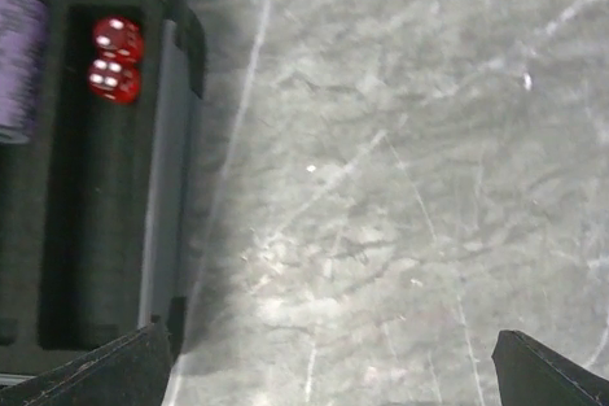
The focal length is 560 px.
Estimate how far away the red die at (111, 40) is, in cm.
26.8
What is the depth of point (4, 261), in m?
0.297
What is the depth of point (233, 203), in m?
0.327
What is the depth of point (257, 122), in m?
0.326
